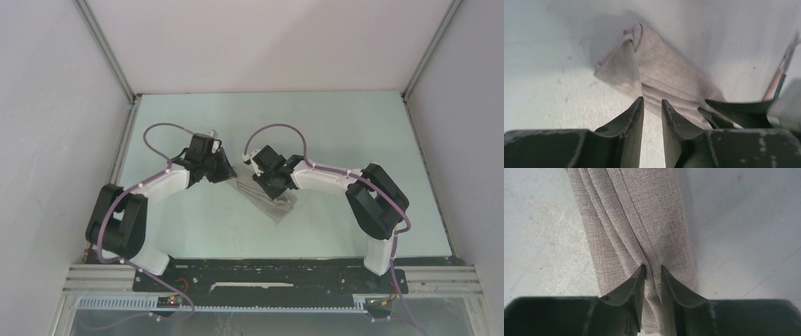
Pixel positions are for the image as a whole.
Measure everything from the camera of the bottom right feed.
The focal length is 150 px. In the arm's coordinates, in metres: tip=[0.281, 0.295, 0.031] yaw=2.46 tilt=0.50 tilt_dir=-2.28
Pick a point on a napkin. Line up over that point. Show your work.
Napkin: pixel (637, 220)
Where the gripper would land: (652, 269)
Error right in the image ≈ -0.013 m
Error up in the image ≈ 0.048 m
Image right, in the arm's axes = (cos(yaw), sin(yaw)) = (cos(2.46), sin(2.46)) = (-0.777, 0.630)
Image up, in the arm's axes = (-sin(yaw), cos(yaw)) = (-0.630, -0.777)
Move = error right · image right + error up · image up = -0.013 · (-0.777, 0.630) + 0.048 · (-0.630, -0.777) = (-0.020, -0.045) m
Target = tip + move = (0.281, 0.295) + (-0.020, -0.045) = (0.261, 0.250) m
Length of the move = √((-0.020)² + (-0.045)²) = 0.049 m
Lined up before the move (within 0.02 m)? 0.049 ≥ 0.02, so no
